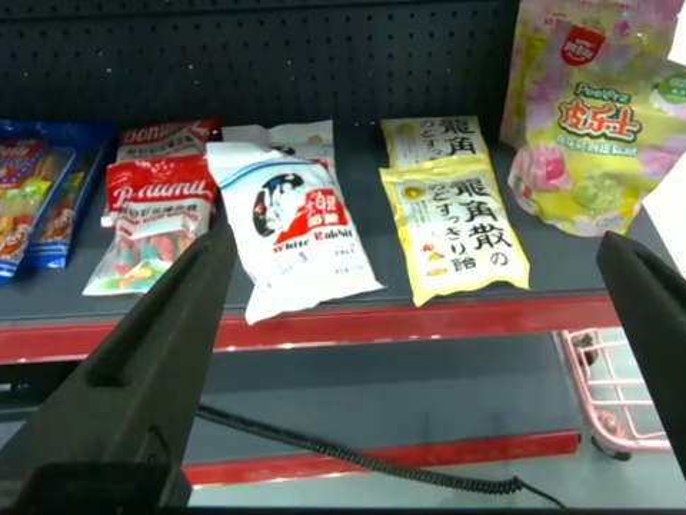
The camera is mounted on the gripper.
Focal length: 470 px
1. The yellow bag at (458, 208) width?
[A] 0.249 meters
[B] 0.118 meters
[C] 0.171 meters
B
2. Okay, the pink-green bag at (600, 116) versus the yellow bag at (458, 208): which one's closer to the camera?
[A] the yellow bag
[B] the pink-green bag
B
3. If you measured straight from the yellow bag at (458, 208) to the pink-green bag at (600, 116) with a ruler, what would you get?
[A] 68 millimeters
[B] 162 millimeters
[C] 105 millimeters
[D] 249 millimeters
B
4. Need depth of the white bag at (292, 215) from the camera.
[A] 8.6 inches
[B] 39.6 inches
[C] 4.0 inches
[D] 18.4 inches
D
